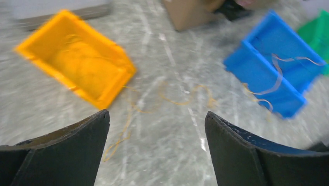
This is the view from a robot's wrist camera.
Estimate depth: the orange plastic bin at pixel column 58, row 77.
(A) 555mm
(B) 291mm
B
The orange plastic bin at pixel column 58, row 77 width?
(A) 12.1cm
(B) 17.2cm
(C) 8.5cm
A
